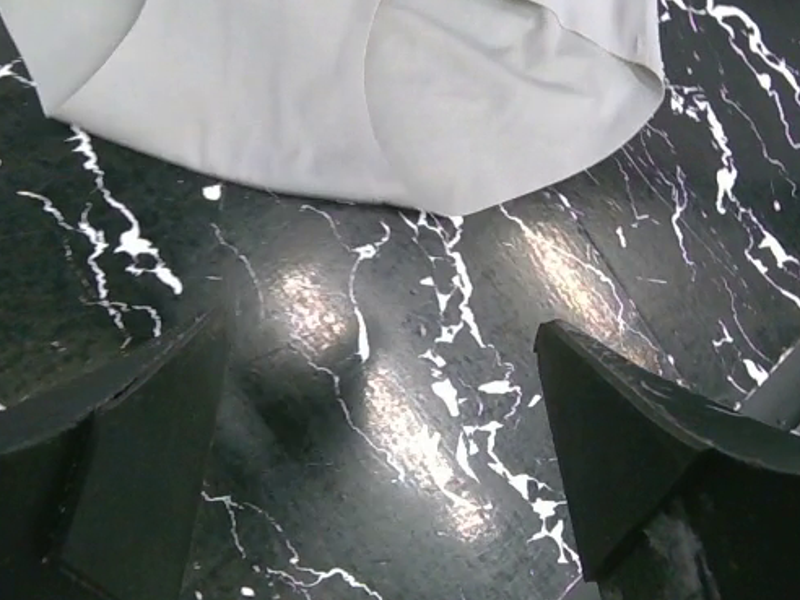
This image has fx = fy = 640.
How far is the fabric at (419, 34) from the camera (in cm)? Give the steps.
Physical span ≈ 25.5 cm
Edge pixels: (13, 34), (657, 34)
Apparent span = 657 − 13 = 644 px
Depth = focal length × physical span ÷ apparent span = 640 × 25.5 ÷ 644 = 25.3 cm
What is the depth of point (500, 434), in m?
0.238
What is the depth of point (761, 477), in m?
0.060
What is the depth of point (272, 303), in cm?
22.0
